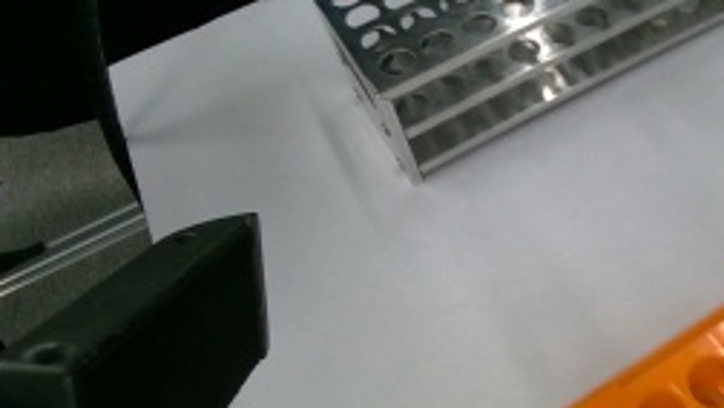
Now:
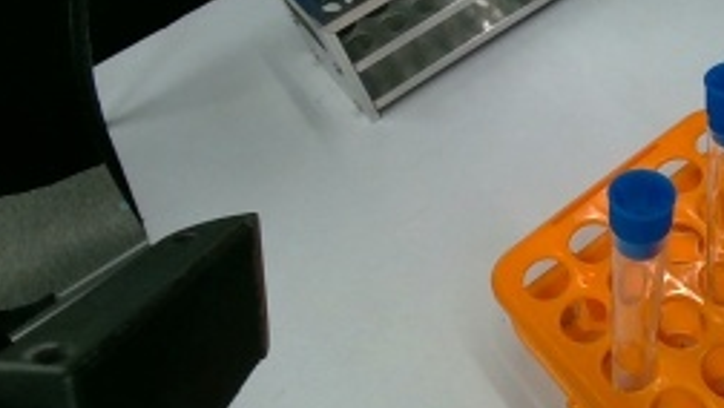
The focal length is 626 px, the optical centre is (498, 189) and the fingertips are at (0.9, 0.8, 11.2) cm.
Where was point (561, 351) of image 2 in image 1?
out of view
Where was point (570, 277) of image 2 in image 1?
out of view
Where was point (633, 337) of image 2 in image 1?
out of view
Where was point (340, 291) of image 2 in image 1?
[367, 387]
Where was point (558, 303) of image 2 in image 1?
out of view
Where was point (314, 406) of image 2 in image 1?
out of view
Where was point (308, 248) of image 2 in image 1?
[335, 326]
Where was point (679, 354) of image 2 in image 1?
out of view
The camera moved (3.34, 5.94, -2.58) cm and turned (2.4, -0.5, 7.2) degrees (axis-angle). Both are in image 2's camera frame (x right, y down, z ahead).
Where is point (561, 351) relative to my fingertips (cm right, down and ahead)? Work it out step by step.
Same point in image 1: out of view, so can't triangulate
Estimated depth ≈ 21.1 cm
Right of the camera = (x - centre x) · depth / focal length = (561 - 498) · 21.1 / 626 = 2.1 cm
Down from the camera = (y - centre y) · depth / focal length = (351 - 189) · 21.1 / 626 = 5.5 cm
Offset = (right, down, depth) - fingertips = (2.1, 5.5, 21.1) - (0.9, 0.8, 11.2) = (1.2, 4.7, 9.9) cm
If I closed now, would that point be between the fingertips? no
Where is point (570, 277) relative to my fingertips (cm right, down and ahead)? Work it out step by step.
Same point in image 1: out of view, so can't triangulate
Estimated depth ≈ 23.4 cm
Right of the camera = (x - centre x) · depth / focal length = (570 - 498) · 23.4 / 626 = 2.7 cm
Down from the camera = (y - centre y) · depth / focal length = (277 - 189) · 23.4 / 626 = 3.3 cm
Offset = (right, down, depth) - fingertips = (2.7, 3.3, 23.4) - (0.9, 0.8, 11.2) = (1.8, 2.5, 12.2) cm
If I closed now, would that point be between the fingertips? no
